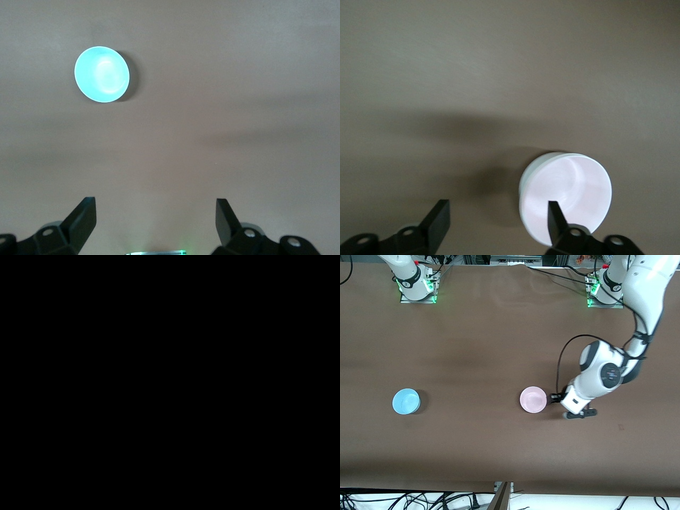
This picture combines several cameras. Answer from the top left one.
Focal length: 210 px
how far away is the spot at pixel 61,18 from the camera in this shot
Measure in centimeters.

45.3 centimeters

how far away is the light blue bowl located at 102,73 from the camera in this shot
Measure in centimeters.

48.4 centimeters

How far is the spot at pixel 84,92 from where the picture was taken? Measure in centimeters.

46.4 centimeters

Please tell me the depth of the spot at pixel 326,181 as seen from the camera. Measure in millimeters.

565 millimeters

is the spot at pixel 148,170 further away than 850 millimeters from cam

no

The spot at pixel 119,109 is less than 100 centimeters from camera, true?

yes

